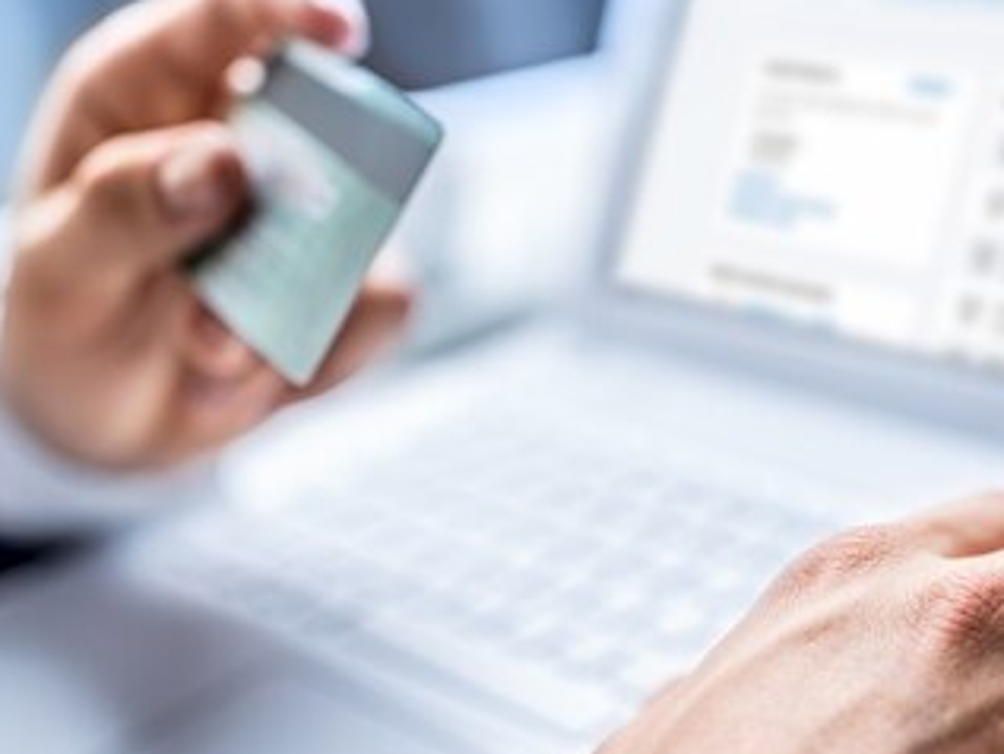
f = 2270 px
If I'm looking through this camera, how far away is the white shirt cuff located at (17, 454)?
Around 59.5 centimeters.
Looking at this photo, what's the depth of the credit card located at (311, 204)?
About 52.0 centimeters.
